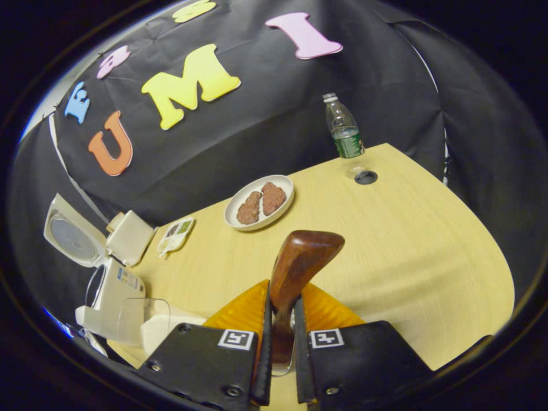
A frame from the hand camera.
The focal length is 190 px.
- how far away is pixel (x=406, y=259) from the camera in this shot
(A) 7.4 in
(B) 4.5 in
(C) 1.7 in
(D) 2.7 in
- A
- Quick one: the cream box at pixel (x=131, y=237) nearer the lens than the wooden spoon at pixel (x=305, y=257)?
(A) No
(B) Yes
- A
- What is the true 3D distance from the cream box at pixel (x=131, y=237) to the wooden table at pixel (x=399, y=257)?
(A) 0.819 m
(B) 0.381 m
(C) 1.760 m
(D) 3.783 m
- A
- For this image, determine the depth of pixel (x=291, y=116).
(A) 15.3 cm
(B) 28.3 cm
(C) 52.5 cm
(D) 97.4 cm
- C
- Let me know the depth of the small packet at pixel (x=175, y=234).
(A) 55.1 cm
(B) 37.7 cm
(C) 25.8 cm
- A
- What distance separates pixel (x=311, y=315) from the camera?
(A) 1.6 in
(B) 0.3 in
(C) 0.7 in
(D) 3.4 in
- D
